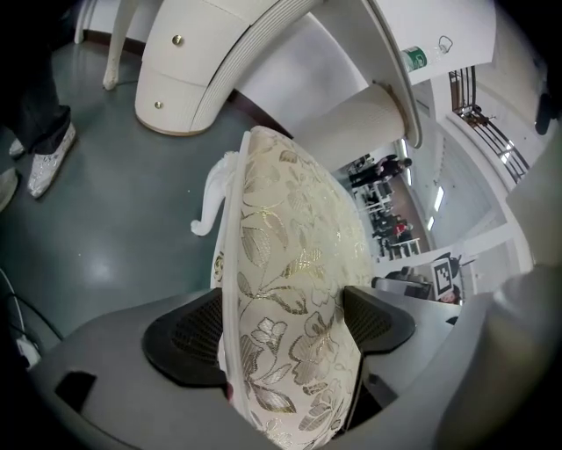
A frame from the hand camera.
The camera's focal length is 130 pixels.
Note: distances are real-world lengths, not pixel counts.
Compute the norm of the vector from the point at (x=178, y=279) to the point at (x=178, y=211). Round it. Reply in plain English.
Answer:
Roughly 19 centimeters.
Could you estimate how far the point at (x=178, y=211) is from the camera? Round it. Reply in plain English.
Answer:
33 centimeters from the camera.
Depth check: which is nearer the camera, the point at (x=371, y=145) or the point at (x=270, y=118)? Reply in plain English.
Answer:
It's the point at (x=371, y=145).
